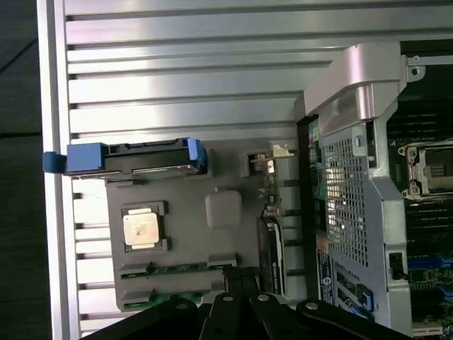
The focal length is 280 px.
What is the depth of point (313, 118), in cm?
33.2
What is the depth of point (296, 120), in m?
0.359
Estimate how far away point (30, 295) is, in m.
1.175
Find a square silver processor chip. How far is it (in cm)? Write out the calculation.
Pixel: (140, 227)
Endpoints: (139, 212), (143, 248)
Size in the image = √((143 - 139)² + (248 - 212)²) = 36 px
Real size ≈ 4.5 cm
Distance = focal length · real size / size in the image = 280 · 4.5 / 36 = 35.0 cm
